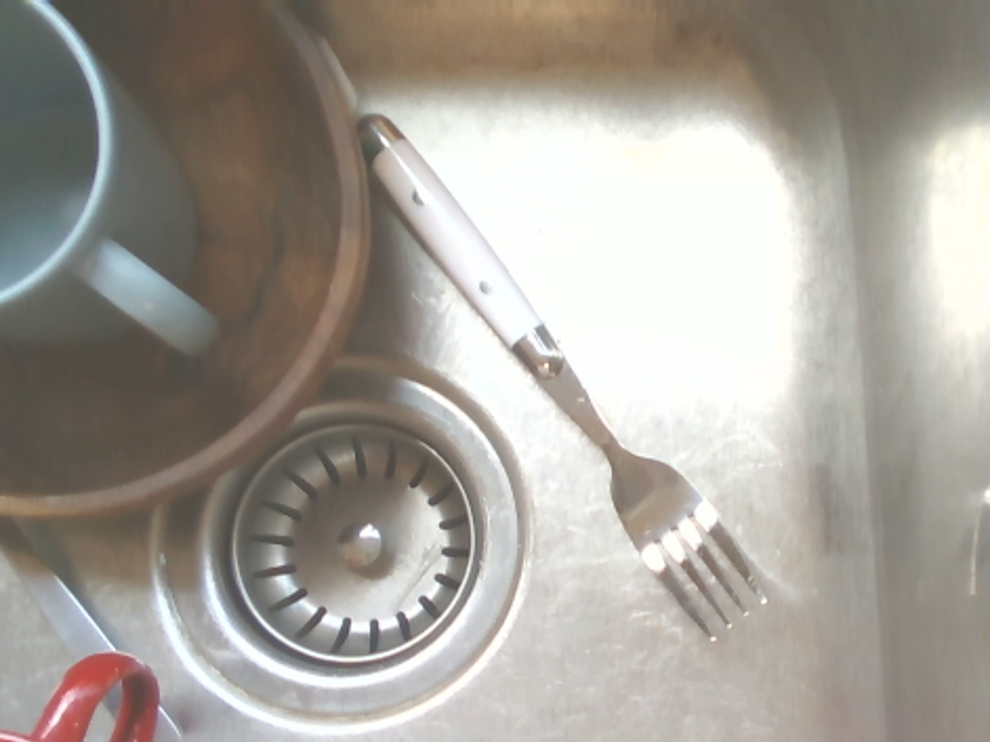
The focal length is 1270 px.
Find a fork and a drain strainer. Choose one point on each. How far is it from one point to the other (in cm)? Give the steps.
Fork: pixel (675, 526), depth ≈ 40.9 cm
Drain strainer: pixel (354, 547), depth ≈ 41.5 cm
Gap across the image ≈ 10.5 cm
Depth gap = 41.5 − 40.9 = 0.6 cm
Total distance = √(gap across the image² + depth gap²) = √(10.5² + 0.6²) = 10.5 cm
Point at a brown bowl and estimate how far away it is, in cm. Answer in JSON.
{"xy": [118, 425], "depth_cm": 40.2}
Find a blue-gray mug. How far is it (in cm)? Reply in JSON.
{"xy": [95, 215], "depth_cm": 32.1}
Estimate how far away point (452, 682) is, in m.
0.41
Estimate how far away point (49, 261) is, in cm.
31.8
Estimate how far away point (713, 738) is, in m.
0.41
